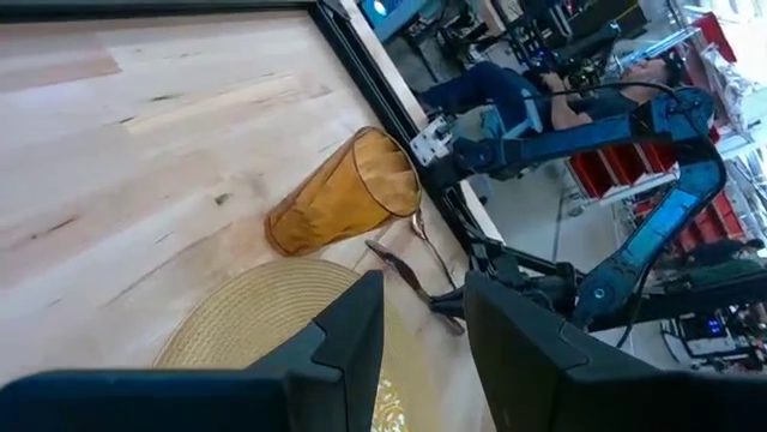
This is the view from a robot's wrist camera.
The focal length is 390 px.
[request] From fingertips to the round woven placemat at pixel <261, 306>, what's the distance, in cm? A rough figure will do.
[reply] The Euclidean distance from the gripper fingertips to the round woven placemat at pixel <261, 306> is 31 centimetres.
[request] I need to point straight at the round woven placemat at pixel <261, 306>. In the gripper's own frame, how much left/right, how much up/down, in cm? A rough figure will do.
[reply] To center the round woven placemat at pixel <261, 306> on the tool axis, the gripper moves 13 centimetres to the left and 16 centimetres down.
